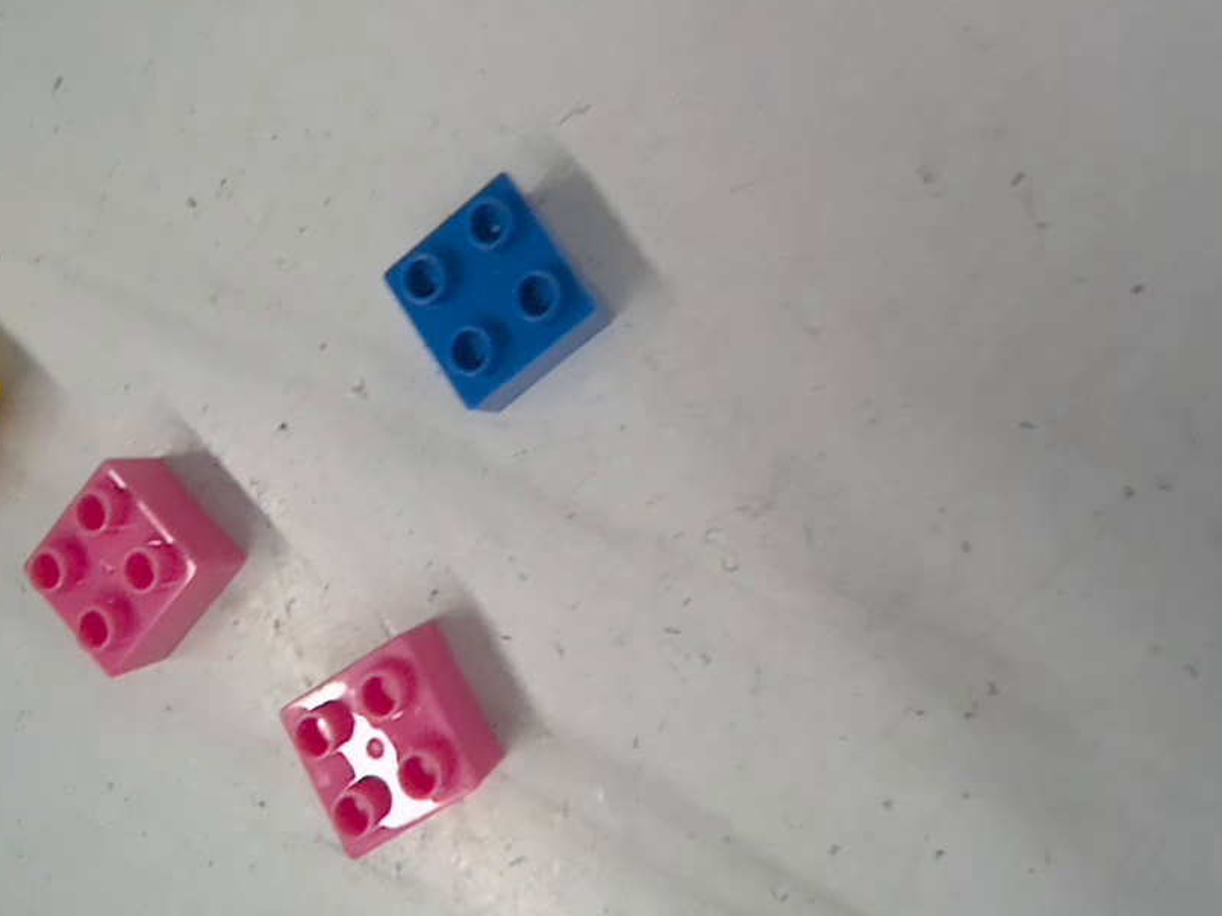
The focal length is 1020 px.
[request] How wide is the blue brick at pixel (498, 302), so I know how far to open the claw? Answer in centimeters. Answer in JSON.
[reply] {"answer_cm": 3.1}
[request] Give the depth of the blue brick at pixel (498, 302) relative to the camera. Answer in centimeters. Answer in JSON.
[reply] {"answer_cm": 19.5}
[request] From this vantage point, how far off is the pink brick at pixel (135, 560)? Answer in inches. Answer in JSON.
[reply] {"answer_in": 8.3}
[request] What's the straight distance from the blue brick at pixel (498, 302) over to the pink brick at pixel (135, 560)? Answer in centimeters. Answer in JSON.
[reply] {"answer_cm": 9.1}
